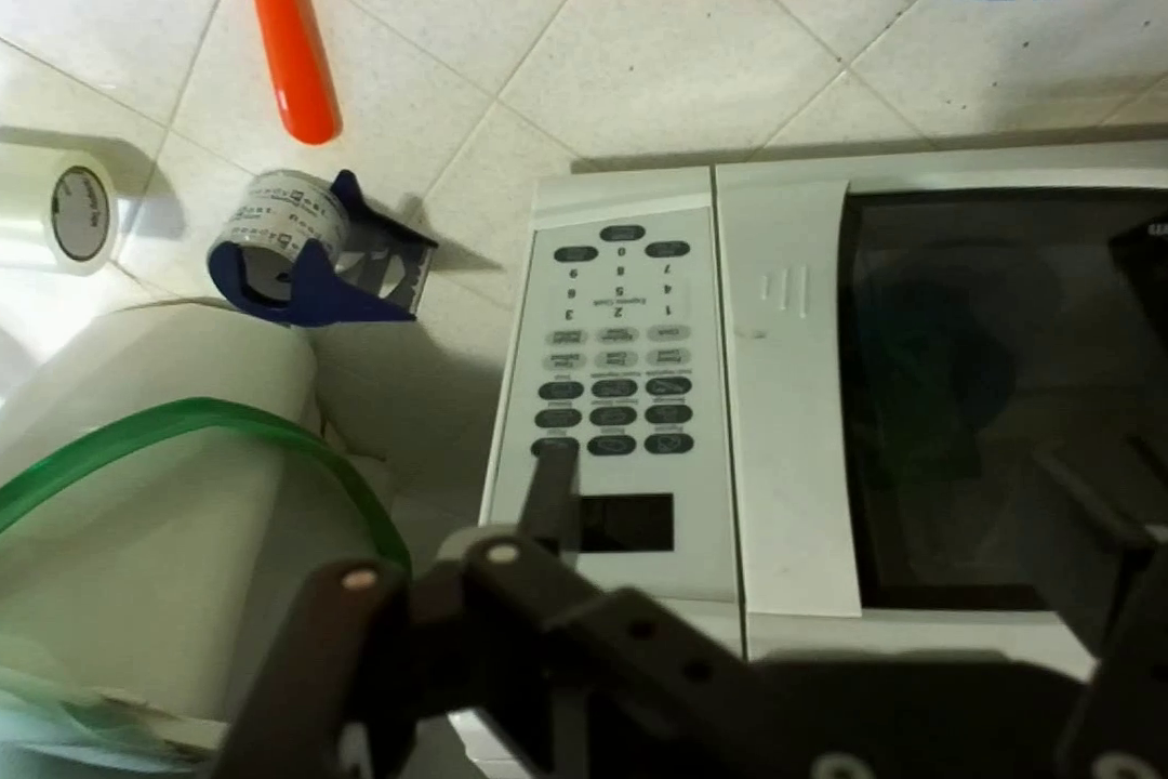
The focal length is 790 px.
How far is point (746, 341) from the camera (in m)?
0.27
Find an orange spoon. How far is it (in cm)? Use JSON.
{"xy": [295, 57], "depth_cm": 33.4}
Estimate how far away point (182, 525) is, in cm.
36.2
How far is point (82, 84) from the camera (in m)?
0.35
